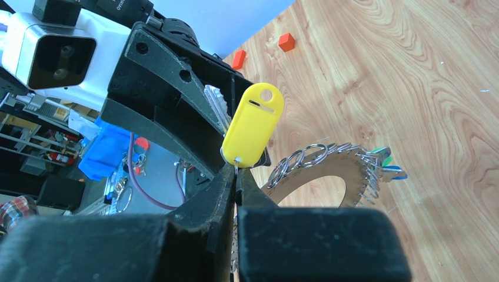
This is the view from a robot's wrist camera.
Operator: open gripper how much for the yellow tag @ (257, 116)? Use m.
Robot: 0.022 meters
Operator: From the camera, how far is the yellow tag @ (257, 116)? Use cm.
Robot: 13.1 centimeters
